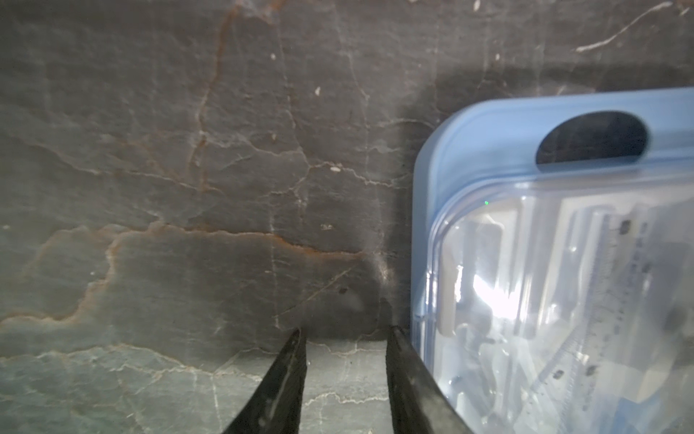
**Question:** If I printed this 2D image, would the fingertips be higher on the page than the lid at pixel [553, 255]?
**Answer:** no

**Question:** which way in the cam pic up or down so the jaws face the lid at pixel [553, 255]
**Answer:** up

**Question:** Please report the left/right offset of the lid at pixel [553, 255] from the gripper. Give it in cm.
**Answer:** right 6.8

